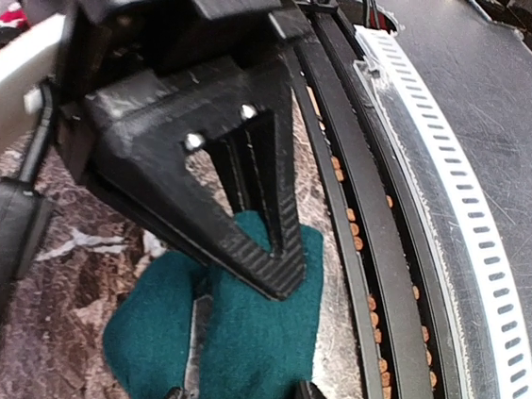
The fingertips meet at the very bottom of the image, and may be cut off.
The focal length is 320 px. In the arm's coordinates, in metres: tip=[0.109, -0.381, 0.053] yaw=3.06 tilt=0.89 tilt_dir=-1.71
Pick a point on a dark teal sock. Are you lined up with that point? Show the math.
Dark teal sock: pixel (259, 346)
Going straight down, the gripper lands at: (243, 396)
Gap right in the picture ≈ 0.006 m
Gap up in the picture ≈ 0.016 m
Picture right, in the arm's axes = (cos(yaw), sin(yaw)) = (cos(3.06), sin(3.06)) = (-0.997, 0.082)
Picture up, in the arm's axes = (-sin(yaw), cos(yaw)) = (-0.082, -0.997)
Move = gap right * picture right + gap up * picture up = 0.006 * (-0.997, 0.082) + 0.016 * (-0.082, -0.997) = (-0.007, -0.015) m
Target = tip + move = (0.109, -0.381) + (-0.007, -0.015) = (0.102, -0.396) m
Distance to move = sqrt((-0.007)^2 + (-0.015)^2) = 0.017 m
Lined up (within 0.02 m)? 0.017 < 0.02, so yes
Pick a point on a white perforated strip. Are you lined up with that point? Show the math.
White perforated strip: pixel (501, 302)
Going straight down, the gripper lands at: (243, 396)
Gap right in the picture ≈ 0.165 m
Gap up in the picture ≈ 0.030 m
Picture right, in the arm's axes = (cos(yaw), sin(yaw)) = (cos(3.06), sin(3.06)) = (-0.997, 0.082)
Picture up, in the arm's axes = (-sin(yaw), cos(yaw)) = (-0.082, -0.997)
Move = gap right * picture right + gap up * picture up = 0.165 * (-0.997, 0.082) + 0.030 * (-0.082, -0.997) = (-0.167, -0.016) m
Target = tip + move = (0.109, -0.381) + (-0.167, -0.016) = (-0.058, -0.397) m
Distance to move = sqrt((-0.167)^2 + (-0.016)^2) = 0.168 m
Lined up (within 0.02 m)? 0.168 >= 0.02, so no
